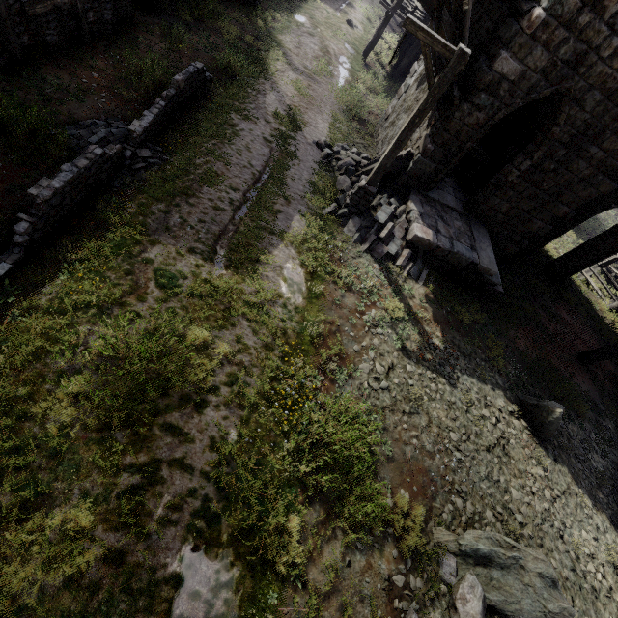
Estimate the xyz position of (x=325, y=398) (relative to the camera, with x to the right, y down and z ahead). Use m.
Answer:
(0.32, 1.69, 5.84)

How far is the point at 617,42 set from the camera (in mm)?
7051

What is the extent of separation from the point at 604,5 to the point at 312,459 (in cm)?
1104

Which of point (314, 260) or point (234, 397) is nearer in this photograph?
point (234, 397)

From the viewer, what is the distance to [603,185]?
9867mm

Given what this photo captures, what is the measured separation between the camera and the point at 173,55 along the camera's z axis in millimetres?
10750

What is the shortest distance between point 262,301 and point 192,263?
1628 mm

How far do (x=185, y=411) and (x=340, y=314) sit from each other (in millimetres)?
4118

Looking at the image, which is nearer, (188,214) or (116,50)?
(188,214)

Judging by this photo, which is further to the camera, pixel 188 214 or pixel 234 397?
pixel 188 214

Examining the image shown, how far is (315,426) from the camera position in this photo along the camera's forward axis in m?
5.29

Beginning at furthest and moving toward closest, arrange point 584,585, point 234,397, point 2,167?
1. point 584,585
2. point 2,167
3. point 234,397

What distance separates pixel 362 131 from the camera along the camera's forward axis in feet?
46.8

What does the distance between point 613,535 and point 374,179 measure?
11.2m

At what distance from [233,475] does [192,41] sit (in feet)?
49.3

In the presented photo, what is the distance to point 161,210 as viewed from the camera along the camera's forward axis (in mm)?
6773

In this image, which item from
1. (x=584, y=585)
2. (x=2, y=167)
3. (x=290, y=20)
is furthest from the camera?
(x=290, y=20)

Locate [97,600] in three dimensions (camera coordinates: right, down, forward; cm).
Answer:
(-234, 321, 341)

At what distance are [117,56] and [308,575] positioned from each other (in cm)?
1332

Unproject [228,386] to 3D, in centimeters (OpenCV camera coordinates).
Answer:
(-139, 134, 533)

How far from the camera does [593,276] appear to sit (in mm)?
19625

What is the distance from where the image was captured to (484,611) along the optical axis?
492 cm

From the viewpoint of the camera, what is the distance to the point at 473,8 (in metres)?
9.55
